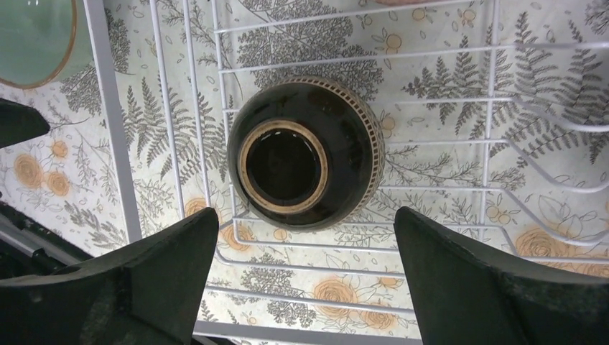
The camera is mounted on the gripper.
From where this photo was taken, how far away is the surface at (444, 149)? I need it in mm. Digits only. 237
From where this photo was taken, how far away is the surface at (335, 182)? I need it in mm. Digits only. 175
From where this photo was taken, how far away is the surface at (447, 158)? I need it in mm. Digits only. 237
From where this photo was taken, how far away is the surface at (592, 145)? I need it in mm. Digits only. 213
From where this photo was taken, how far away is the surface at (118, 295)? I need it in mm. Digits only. 73
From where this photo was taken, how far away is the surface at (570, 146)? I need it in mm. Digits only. 216
